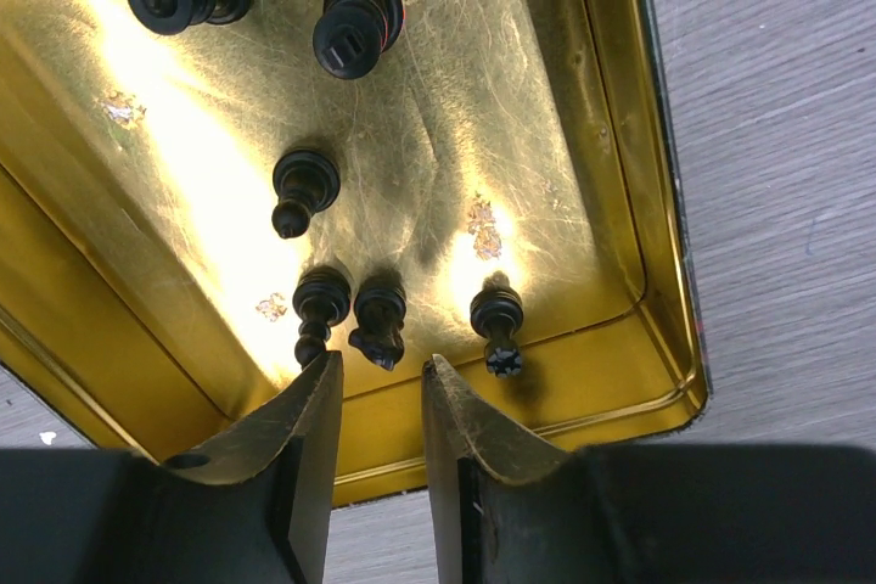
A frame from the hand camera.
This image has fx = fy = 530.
the gold tin tray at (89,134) distance along gripper axis (mm):
52
the gold tin tray offset left or right of the gripper (mm; count right as positive):
-84
